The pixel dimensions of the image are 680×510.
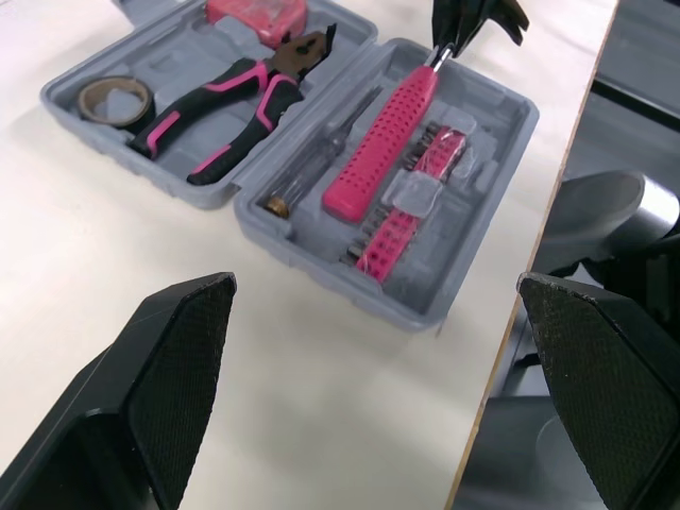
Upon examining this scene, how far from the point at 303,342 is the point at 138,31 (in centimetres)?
22.2

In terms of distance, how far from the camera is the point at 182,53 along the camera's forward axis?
0.884 feet

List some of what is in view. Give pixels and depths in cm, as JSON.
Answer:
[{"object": "screwdriver", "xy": [319, 148], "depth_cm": 24.5}]

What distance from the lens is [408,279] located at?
21.4cm

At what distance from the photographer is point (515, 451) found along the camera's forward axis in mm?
277

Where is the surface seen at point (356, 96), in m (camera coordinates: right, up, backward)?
(0.006, 0.101, -0.271)

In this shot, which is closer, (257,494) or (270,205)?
(257,494)

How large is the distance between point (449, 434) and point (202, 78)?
244 millimetres

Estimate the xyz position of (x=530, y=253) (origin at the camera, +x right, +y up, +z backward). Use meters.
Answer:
(0.107, -0.001, -0.246)

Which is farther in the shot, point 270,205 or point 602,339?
point 270,205

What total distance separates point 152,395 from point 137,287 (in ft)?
0.48

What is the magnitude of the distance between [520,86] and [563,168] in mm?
80

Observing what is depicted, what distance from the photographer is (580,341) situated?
79 mm

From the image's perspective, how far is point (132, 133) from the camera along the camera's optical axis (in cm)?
23.3

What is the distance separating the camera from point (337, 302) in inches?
8.03

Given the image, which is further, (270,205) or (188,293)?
(270,205)

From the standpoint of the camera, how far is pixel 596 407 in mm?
73

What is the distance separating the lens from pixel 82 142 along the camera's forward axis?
0.742ft
